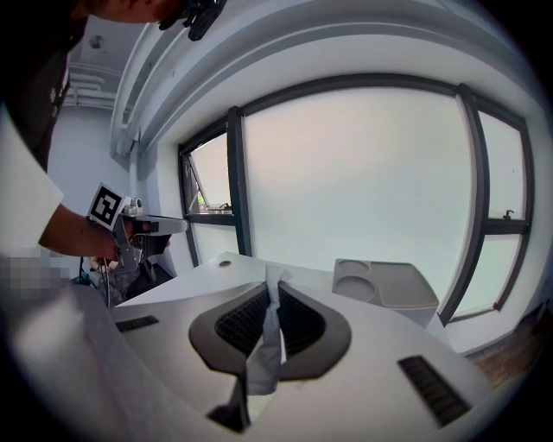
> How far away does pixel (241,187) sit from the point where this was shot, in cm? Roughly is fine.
96
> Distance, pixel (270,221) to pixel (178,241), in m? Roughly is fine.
1.23
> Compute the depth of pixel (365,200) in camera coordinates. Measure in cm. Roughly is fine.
68
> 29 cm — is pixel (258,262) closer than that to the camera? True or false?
false
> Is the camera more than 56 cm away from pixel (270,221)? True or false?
true
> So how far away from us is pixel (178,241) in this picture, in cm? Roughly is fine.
138
